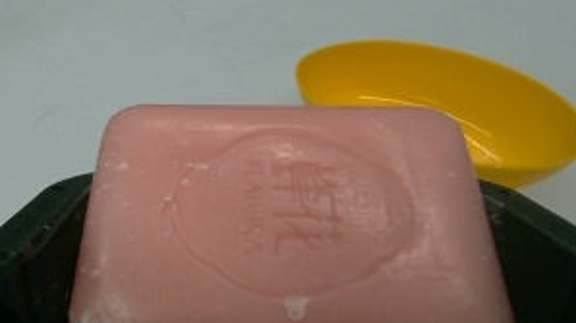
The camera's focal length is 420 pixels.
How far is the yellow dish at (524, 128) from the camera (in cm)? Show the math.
Real span ≈ 12.1 cm
Edges: (324, 49), (575, 158)
Apparent span = √((575 - 324)² + (158 - 49)²) = 274 px
Depth = focal length × real span / apparent span = 420 × 12.1 / 274 = 18.5 cm
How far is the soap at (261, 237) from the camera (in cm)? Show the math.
Real span ≈ 7.3 cm
Edges: (84, 236), (492, 240)
Apparent span = √((492 - 84)² + (240 - 236)²) = 408 px
Depth = focal length × real span / apparent span = 420 × 7.3 / 408 = 7.5 cm
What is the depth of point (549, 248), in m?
0.068
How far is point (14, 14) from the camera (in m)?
0.418
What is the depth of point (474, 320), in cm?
6.8
